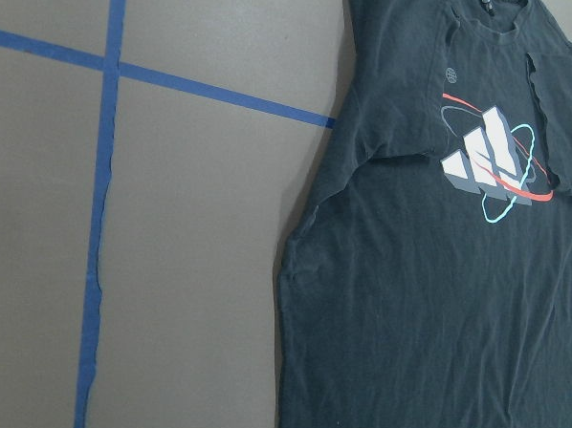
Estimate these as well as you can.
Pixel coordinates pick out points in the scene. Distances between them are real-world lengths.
- Euclidean point <221, 261>–point <534, 226>: 0.407 m.
- camera depth of point <96, 186>: 0.275 m.
- range to point <360, 232>: 0.382 m.
- point <341, 370> z-depth: 0.351 m.
- point <534, 226> depth estimate: 0.533 m.
- point <439, 353> depth: 0.414 m.
